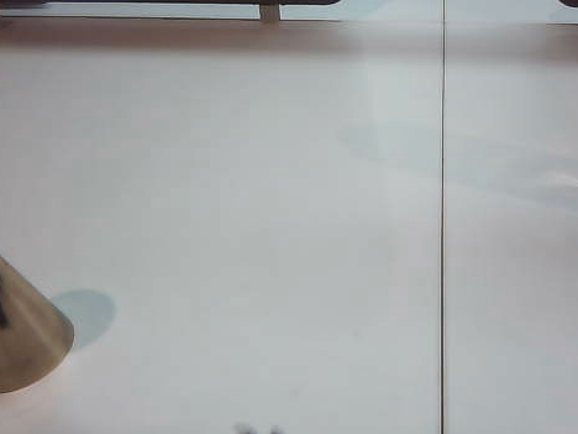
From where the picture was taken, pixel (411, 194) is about 36.2 cm away.
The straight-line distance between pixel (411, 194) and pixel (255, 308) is 13.6 cm.
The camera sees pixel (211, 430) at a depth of 23.5 cm.
